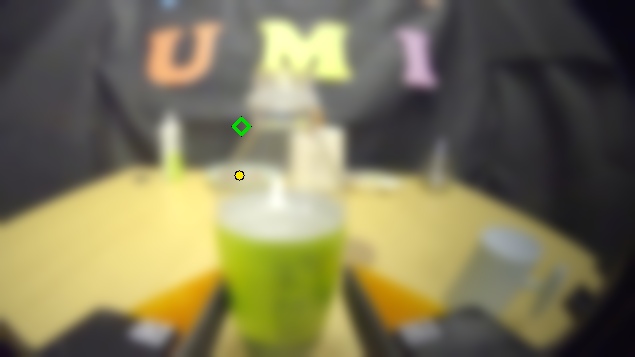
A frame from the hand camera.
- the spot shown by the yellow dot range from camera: 3.7in
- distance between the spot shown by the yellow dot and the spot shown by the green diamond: 28.8in
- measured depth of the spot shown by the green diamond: 30.0in
